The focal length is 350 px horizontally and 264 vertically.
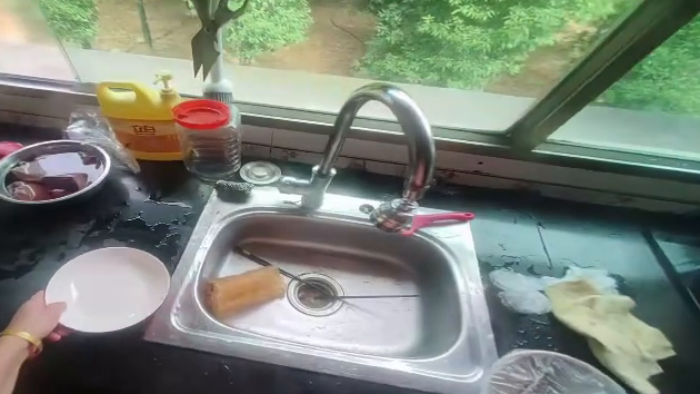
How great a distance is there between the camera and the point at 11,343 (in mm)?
291

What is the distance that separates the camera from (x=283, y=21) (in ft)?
13.689

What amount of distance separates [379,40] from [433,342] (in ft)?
15.005

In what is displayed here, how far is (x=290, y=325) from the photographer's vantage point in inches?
24.76

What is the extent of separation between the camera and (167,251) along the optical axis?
54.6 centimetres

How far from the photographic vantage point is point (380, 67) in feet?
15.095

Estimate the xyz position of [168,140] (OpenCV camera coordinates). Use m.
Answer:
(-0.356, -0.151, 0.637)

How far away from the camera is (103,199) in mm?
612

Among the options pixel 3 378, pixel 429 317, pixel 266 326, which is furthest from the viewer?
pixel 429 317

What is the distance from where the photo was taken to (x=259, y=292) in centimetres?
63.6

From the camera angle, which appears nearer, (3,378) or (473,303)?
(3,378)

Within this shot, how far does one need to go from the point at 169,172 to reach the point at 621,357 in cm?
83.9

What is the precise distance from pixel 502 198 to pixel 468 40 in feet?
12.831

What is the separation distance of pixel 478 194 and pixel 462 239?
0.170m

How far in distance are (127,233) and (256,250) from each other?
26.6 cm

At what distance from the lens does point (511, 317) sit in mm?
638

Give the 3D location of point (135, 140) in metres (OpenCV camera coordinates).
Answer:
(-0.423, -0.153, 0.624)

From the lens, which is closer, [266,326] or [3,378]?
[3,378]

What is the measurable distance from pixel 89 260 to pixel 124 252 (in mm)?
53

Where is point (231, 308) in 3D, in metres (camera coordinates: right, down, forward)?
(-0.210, 0.267, 0.586)

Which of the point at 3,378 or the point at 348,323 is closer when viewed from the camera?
the point at 3,378

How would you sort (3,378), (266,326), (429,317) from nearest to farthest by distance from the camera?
(3,378) → (266,326) → (429,317)

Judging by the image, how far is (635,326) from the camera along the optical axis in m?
0.657
